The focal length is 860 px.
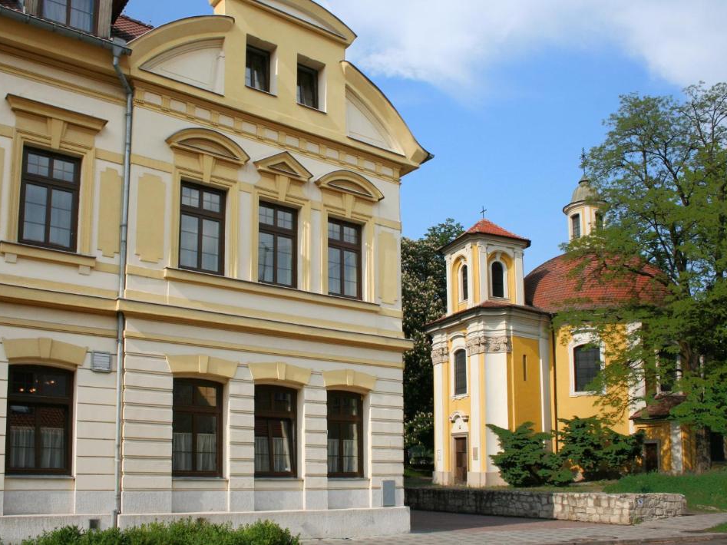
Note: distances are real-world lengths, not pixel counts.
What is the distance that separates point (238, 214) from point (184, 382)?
362 cm

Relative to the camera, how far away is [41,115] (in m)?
15.4

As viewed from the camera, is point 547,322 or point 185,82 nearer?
point 185,82

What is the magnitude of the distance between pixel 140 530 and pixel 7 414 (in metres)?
3.84

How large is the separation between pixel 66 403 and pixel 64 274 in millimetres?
2257

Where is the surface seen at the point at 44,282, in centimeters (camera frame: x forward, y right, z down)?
(1496, -552, 17)

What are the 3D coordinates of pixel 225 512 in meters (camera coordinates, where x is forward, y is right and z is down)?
(16.40, -2.63, 4.57)

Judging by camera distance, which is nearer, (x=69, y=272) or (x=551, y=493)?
(x=69, y=272)

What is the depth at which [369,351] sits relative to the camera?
1961 cm

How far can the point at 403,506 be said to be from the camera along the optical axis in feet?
63.9

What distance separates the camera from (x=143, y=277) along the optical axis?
16.3 metres

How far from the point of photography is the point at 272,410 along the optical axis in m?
18.0

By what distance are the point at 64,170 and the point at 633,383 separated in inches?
1013

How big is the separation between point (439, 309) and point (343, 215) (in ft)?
106

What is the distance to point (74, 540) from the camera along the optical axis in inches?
436

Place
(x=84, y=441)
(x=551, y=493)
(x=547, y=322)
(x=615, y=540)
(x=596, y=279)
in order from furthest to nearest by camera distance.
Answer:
(x=547, y=322) > (x=596, y=279) > (x=551, y=493) > (x=615, y=540) > (x=84, y=441)

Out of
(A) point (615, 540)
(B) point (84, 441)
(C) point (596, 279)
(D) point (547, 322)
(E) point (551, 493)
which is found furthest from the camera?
(D) point (547, 322)

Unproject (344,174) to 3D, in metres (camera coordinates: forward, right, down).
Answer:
(19.82, -0.44, -2.25)

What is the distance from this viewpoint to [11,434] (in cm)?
1435

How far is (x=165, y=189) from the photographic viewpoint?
16900 mm

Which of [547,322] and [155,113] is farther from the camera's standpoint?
[547,322]

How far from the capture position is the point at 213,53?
59.8 ft

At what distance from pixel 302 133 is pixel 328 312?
13.2 ft
